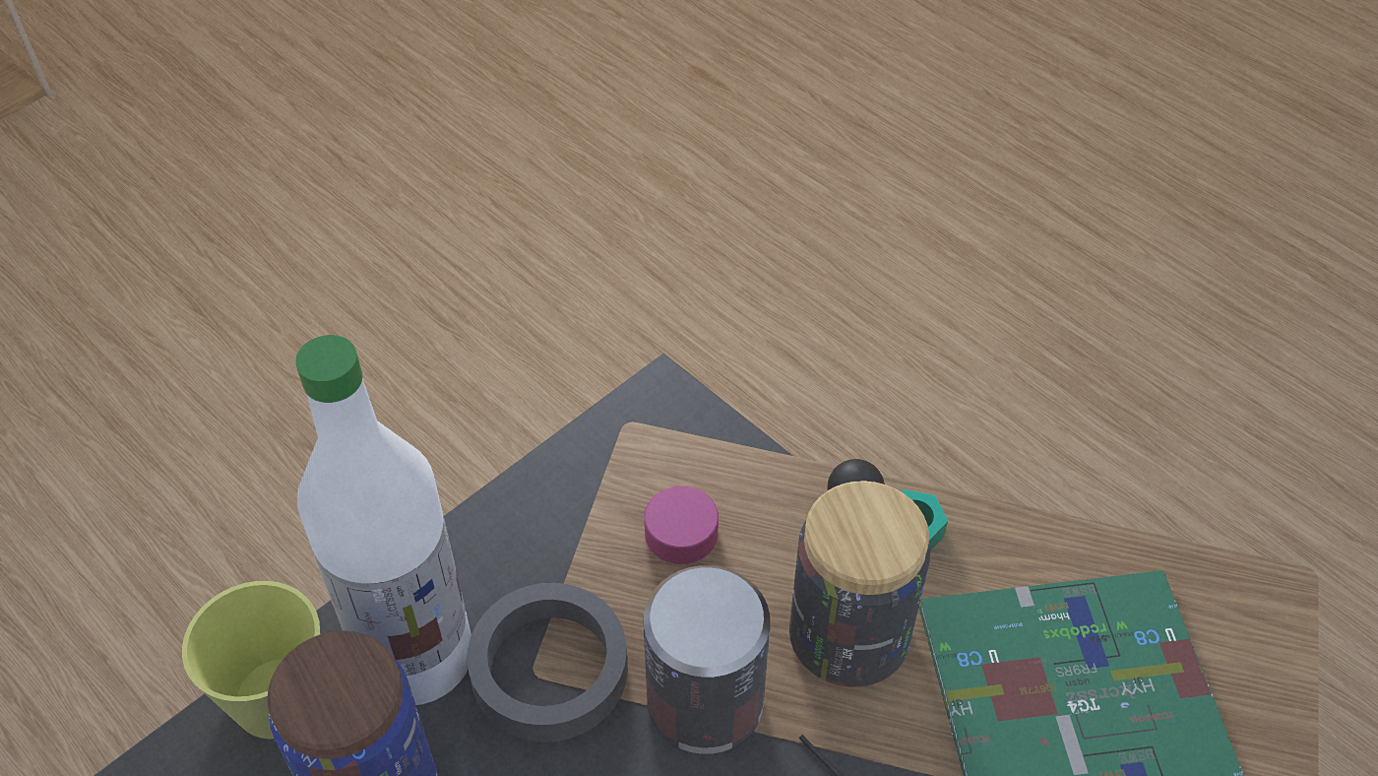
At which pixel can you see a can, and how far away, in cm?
(706, 658), 83.3 cm

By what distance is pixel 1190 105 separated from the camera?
2560 millimetres

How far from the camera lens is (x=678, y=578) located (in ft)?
2.842

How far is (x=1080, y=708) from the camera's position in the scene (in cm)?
92.2

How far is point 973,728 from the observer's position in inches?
35.98

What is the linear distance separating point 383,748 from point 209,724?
201 mm

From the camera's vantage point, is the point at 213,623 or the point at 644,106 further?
the point at 644,106

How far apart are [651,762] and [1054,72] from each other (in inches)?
78.70

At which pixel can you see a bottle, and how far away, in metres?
(379, 527), 0.788 metres

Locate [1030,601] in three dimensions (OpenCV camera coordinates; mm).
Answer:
(226, 141, 971)

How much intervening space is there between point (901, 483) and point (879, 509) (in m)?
0.172

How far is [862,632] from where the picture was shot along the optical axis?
88.2 cm

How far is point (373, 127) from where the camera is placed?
8.281 ft

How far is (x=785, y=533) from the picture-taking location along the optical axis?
1.017 m

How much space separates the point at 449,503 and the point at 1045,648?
48.21 inches

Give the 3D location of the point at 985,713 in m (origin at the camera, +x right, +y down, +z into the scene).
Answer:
(0.186, 0.204, 0.920)

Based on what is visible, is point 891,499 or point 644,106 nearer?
point 891,499

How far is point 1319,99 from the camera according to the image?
2.570m

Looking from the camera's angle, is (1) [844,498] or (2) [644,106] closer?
(1) [844,498]
